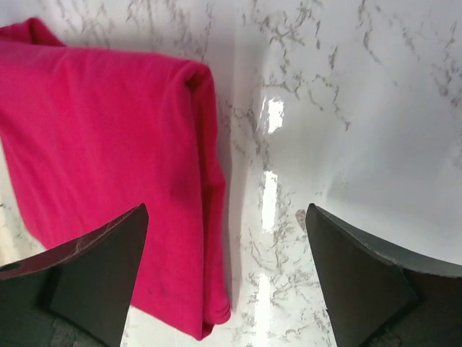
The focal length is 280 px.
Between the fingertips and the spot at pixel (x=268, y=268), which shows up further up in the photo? The fingertips.
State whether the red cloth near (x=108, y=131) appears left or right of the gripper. Left!
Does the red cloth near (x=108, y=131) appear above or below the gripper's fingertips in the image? Above.
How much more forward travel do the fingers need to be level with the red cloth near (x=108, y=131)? Roughly 5.5 centimetres.
